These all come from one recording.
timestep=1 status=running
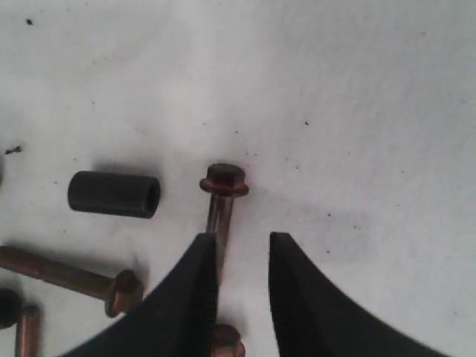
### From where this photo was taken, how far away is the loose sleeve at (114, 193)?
Approx. 15.2 centimeters.

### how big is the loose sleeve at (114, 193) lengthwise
Approx. 3.7 centimeters.

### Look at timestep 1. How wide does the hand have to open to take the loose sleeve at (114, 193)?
Approx. 1.8 centimeters.

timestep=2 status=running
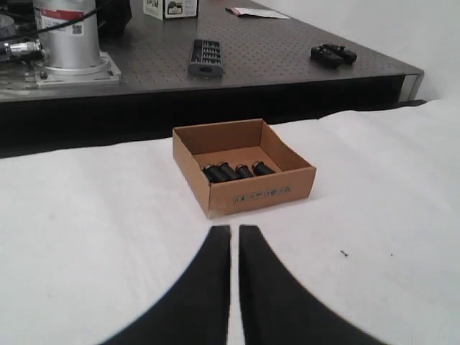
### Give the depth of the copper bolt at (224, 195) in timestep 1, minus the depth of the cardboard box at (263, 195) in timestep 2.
-29.6 centimeters.

